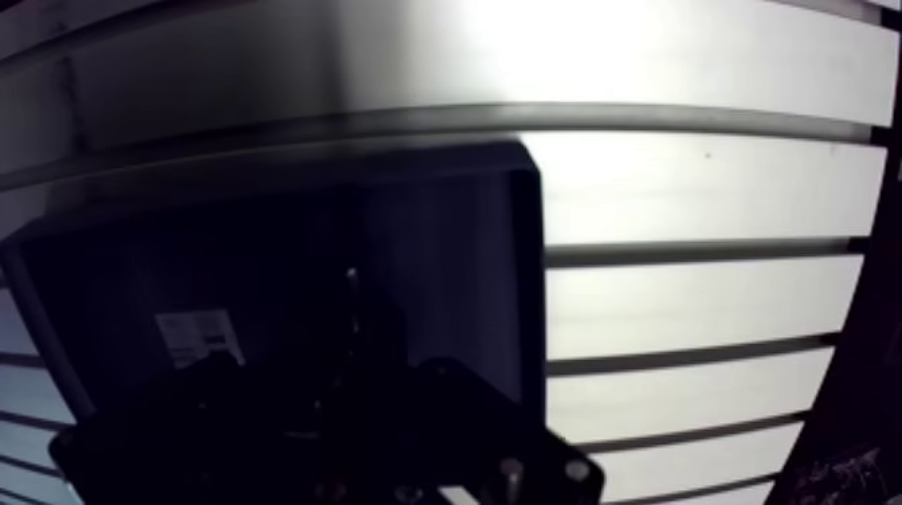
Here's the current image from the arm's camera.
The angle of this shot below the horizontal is 65 deg.
